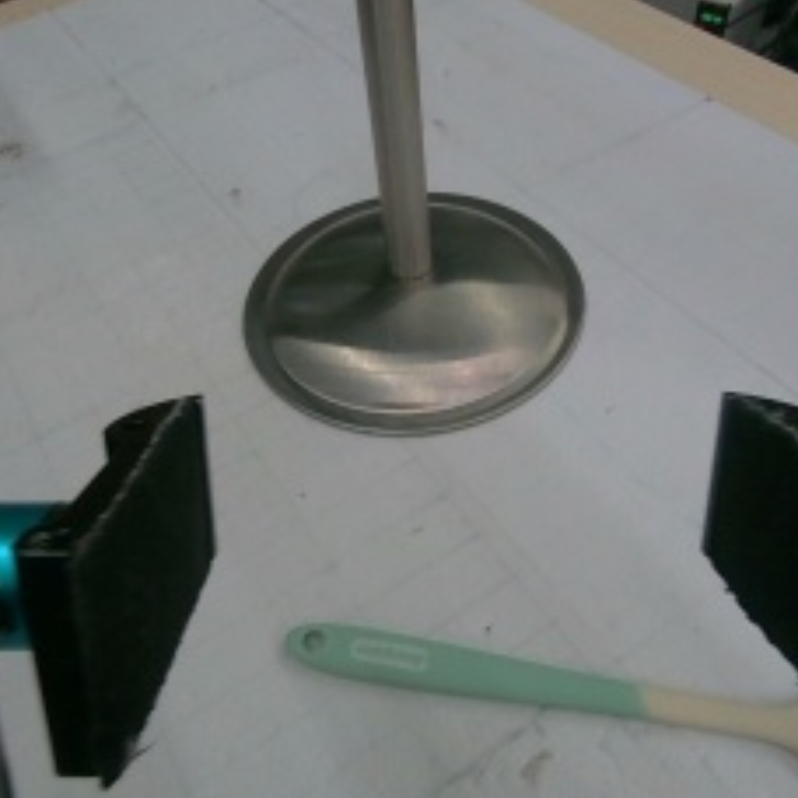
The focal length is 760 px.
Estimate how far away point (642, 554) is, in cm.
25.1
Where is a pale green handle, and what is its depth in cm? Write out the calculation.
Pixel: (362, 652)
Endpoints: (287, 639), (644, 710)
Apparent size = √((644 − 287)² + (710 − 639)²) = 364 px
True size ≈ 10.9 cm
Depth = focal length × true size ÷ apparent size = 760 × 10.9 ÷ 364 = 22.8 cm
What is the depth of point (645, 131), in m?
0.397
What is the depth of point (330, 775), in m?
0.219
